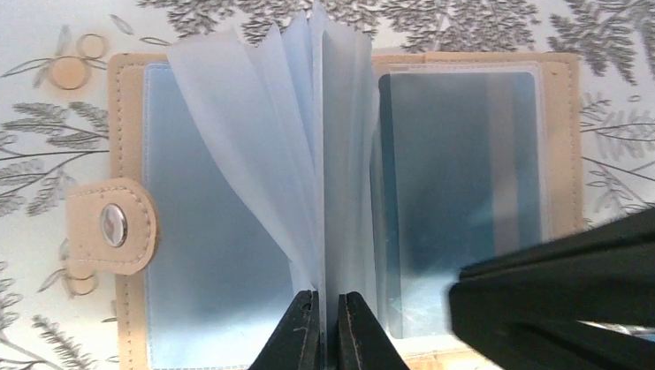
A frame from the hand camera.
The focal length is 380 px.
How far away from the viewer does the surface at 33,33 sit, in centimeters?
~11.5 centimeters.
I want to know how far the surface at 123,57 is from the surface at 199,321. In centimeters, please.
~8.9 centimeters.
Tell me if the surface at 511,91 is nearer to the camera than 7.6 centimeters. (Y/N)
N.
